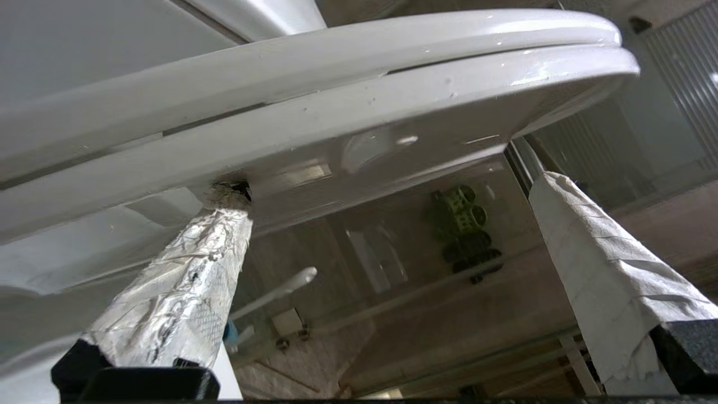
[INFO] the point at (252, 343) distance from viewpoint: 87.9 centimetres
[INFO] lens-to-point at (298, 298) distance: 82.2 centimetres
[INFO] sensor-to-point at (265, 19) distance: 26.3 centimetres
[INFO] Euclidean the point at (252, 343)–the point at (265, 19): 79.6 centimetres
